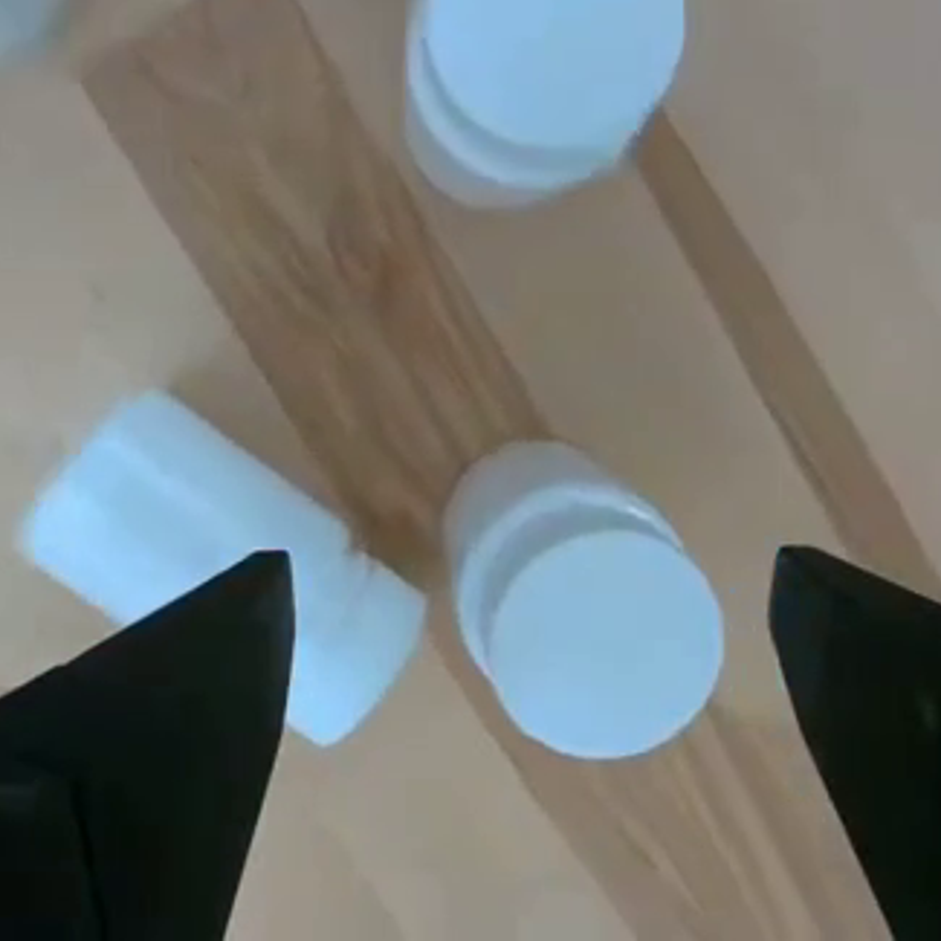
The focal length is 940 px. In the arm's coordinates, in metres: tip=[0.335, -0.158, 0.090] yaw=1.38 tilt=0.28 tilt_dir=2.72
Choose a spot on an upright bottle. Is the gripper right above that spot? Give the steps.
Upright bottle: at (592, 612)
Where the gripper would land: (509, 536)
Offset right in the image ≈ 0.011 m
Offset up in the image ≈ -0.009 m
Image right, in the arm's axes = (cos(yaw), sin(yaw)) = (cos(1.38), sin(1.38)) = (0.190, 0.982)
Image up, in the arm's axes = (-sin(yaw), cos(yaw)) = (-0.982, 0.190)
Move = offset right · image right + offset up · image up = 0.011 · (0.190, 0.982) + (-0.009) · (-0.982, 0.190) = (0.011, 0.009) m
Target = tip + move = (0.335, -0.158) + (0.011, 0.009) = (0.346, -0.149) m
Distance to move = √(0.011² + 0.009²) = 0.014 m
Lined up (within 0.02 m)? 0.014 < 0.02, so yes
